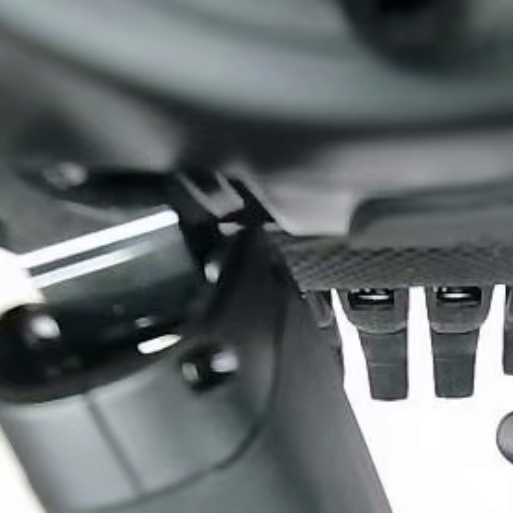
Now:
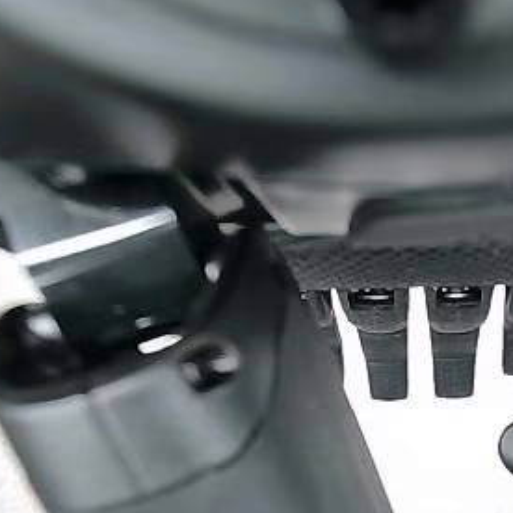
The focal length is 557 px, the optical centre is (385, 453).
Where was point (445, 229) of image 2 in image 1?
on the gripper
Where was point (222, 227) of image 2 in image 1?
on the gripper
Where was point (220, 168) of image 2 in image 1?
on the gripper
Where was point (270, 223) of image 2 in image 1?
on the gripper
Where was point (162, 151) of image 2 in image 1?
on the gripper
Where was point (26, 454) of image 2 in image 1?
on the gripper
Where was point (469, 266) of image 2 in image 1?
on the gripper
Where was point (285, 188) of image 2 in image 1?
on the gripper
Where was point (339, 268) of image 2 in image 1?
on the gripper
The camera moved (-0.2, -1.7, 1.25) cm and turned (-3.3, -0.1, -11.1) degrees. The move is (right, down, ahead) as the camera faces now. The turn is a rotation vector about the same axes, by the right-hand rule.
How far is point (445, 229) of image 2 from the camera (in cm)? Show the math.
Same point in image 1: it moves with the camera, so can't triangulate
Depth ≈ 6.3 cm
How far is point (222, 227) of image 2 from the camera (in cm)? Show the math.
Same point in image 1: it moves with the camera, so can't triangulate
Depth ≈ 6.3 cm
